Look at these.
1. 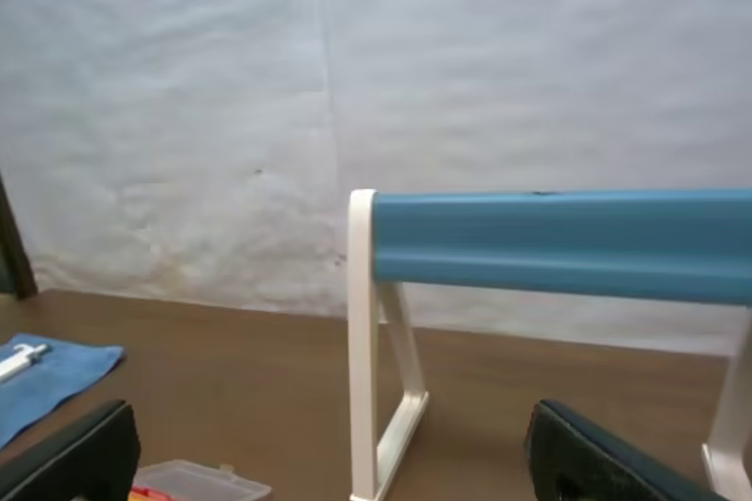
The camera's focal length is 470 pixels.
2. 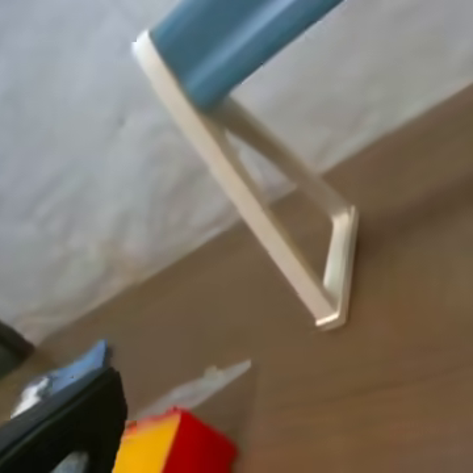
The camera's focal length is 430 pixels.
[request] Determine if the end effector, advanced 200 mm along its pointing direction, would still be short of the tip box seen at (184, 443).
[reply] No
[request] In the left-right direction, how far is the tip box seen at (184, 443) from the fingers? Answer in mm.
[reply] Left by 92 mm
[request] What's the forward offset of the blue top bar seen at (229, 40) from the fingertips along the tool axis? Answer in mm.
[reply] Roughly 263 mm
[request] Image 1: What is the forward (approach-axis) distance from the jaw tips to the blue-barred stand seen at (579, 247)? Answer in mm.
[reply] Roughly 212 mm
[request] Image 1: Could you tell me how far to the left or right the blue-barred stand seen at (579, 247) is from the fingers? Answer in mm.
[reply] Right by 164 mm
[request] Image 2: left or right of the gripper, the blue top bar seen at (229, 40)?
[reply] Left
